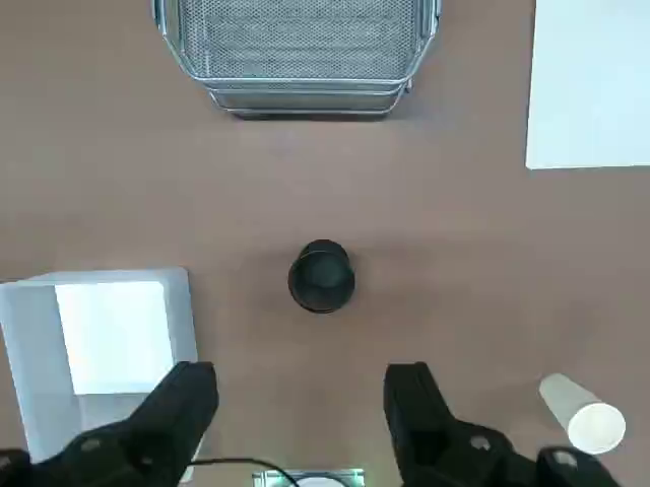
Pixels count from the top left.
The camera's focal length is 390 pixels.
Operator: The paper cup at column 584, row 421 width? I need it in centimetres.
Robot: I'd put it at 6.9 centimetres.
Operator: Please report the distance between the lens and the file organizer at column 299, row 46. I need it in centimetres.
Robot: Maybe 55.0 centimetres.
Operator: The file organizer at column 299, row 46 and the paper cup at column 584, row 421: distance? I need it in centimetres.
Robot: Somewhere around 66.8 centimetres.
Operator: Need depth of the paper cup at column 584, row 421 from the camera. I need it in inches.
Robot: About 21.7 inches from the camera.
